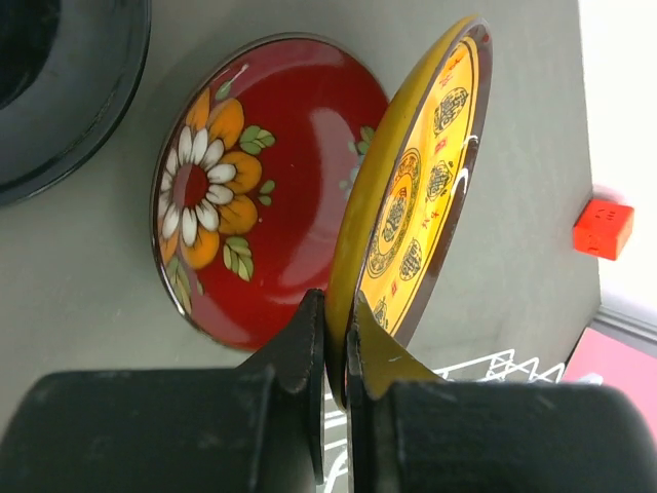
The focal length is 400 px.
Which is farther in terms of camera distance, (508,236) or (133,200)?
(508,236)

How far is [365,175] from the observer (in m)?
0.11

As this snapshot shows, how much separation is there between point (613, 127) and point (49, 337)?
1.972 ft

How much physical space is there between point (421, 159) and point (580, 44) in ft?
1.21

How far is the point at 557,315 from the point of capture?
67.8 cm

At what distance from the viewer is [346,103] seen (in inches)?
8.33

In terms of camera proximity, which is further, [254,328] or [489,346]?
[489,346]

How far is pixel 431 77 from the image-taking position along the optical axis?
0.12 m

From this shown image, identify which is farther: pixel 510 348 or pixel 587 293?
pixel 587 293

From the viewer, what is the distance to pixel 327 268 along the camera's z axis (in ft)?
0.77

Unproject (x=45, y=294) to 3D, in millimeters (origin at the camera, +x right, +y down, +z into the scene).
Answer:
(-115, 19, 159)

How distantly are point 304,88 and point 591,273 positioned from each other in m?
0.77

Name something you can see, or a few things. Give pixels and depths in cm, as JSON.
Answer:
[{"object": "yellow plate", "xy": [421, 185], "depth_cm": 19.3}, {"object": "black plate", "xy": [62, 92], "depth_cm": 13.3}, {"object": "red flowered plate", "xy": [246, 185], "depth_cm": 18.7}]

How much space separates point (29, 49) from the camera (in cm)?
12.6

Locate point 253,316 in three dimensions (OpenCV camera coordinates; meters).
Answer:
(-0.041, 0.035, 0.204)

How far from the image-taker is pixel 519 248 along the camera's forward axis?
18.71 inches

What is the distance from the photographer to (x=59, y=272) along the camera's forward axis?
0.523 feet

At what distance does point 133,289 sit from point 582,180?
1.922ft
